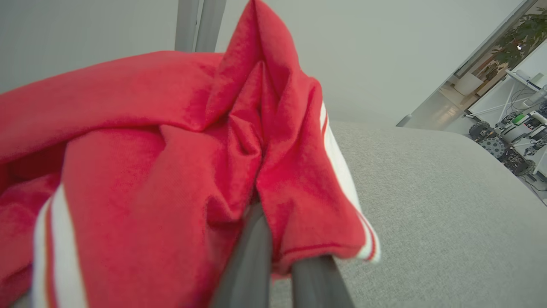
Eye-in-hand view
Q1. How far back is the surface at <412, 243> relative to the surface at <184, 171>, as seen by the camera?
A1. roughly 13.0 centimetres

Q2. How far does the surface at <456, 226> lie from the point of view of this shot?
A2. roughly 26.1 centimetres

Q3. The surface at <374, 73> is how far from the camera?
A3. roughly 67.1 centimetres

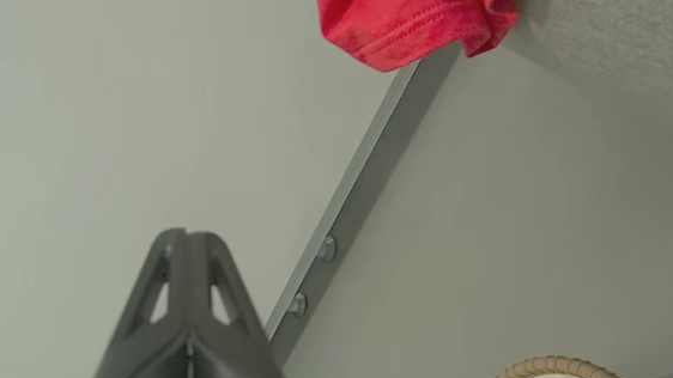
Q4. How far back is the surface at <395, 164> relative to the surface at <534, 96>, as seen by the camera?
A4. roughly 16.1 centimetres

Q5. How far does the surface at <187, 193> lie from the point of view of this shot?
A5. roughly 70.9 centimetres

Q6. The surface at <298, 217> is how far from the camera?
A6. roughly 79.3 centimetres

